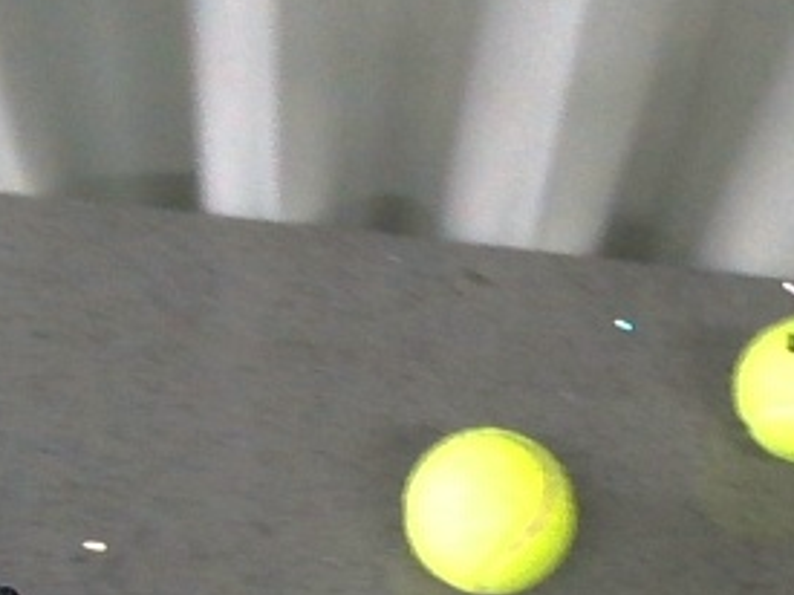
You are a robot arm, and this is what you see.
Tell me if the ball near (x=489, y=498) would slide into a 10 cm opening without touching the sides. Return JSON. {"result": true}
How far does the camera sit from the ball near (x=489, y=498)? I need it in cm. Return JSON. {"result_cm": 43.0}
